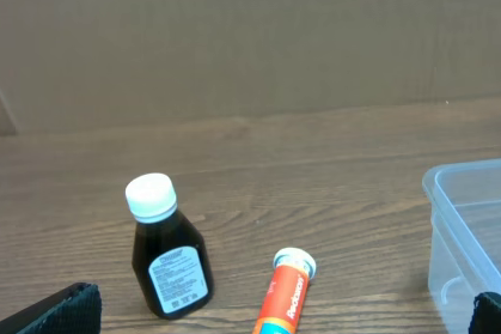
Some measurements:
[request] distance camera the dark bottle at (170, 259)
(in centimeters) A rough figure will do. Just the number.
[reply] 27
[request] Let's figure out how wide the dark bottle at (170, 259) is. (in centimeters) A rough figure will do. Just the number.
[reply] 5
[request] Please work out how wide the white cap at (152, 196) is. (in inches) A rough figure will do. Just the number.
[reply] 1
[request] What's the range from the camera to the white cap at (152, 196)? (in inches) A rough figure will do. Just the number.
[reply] 10
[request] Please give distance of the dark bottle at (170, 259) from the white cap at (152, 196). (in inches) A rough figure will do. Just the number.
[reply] 2
